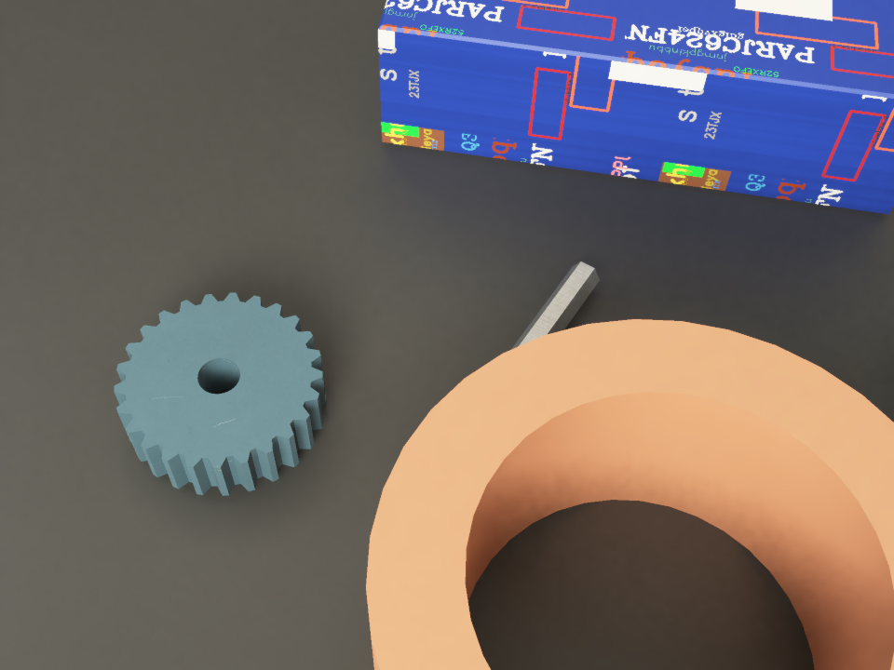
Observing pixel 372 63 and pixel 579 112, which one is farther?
pixel 372 63

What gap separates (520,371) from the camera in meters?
0.22

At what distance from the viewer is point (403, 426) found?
0.891 ft

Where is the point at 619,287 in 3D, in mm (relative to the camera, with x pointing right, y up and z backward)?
(45, 13, -296)

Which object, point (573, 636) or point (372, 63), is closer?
point (573, 636)

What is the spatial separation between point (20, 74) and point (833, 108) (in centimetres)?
23.1

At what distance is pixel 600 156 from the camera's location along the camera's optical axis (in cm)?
31.2

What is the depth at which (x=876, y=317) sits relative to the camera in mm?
293

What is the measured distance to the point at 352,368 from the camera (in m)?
0.28

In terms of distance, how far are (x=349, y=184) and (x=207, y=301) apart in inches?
2.41

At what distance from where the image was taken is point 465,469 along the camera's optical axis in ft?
0.69

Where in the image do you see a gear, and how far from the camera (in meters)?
[230, 421], 0.256 meters

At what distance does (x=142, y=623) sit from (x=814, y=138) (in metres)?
0.20

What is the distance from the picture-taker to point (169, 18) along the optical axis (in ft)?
1.15

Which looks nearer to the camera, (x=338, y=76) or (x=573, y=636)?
(x=573, y=636)

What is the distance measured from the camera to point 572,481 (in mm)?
249

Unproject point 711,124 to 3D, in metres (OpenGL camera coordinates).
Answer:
(0.069, 0.055, -0.296)

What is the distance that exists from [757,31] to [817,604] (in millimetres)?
144
